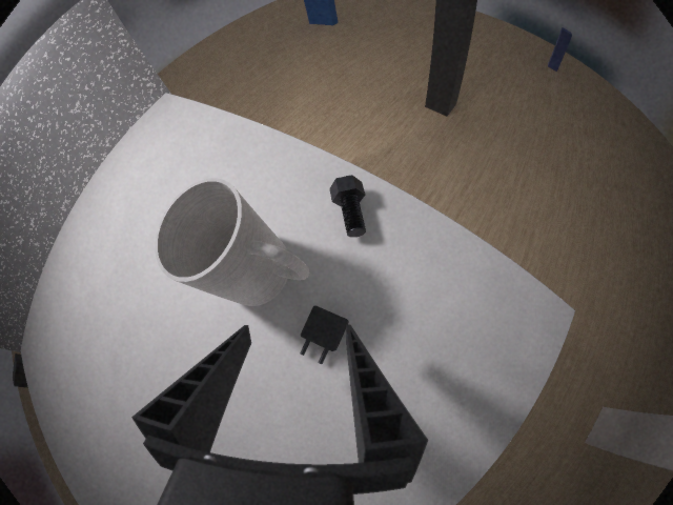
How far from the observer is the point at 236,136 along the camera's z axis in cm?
34.7

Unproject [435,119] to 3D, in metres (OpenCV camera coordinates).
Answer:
(0.604, -0.809, 1.301)

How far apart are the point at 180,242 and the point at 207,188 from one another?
0.181ft

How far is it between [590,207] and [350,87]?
5.868 ft

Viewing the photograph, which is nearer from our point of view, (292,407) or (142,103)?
(292,407)

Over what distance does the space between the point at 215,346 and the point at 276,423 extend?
10.5 cm

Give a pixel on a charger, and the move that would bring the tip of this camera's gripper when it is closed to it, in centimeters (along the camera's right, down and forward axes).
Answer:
(323,330), offset (1.6, 1.3, 5.1)

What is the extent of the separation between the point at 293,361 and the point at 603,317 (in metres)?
1.577

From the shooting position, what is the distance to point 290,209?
28.2 centimetres

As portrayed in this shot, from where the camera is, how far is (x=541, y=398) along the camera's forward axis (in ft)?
2.388

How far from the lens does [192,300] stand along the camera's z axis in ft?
0.860

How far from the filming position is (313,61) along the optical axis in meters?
1.718

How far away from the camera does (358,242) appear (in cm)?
25.7

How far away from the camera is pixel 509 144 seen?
117.9 cm

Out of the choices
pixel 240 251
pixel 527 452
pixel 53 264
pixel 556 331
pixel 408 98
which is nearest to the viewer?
pixel 240 251

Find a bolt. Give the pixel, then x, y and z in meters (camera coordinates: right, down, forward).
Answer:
[348, 199], at (0.012, -0.053, 0.249)

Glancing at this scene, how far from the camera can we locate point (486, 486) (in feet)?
2.051

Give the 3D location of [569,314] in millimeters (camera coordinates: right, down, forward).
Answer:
(264, 70, 192)

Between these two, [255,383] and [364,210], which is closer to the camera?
[255,383]

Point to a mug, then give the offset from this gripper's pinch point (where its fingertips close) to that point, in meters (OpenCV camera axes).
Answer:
[208, 234], offset (-0.101, -0.075, 0.065)
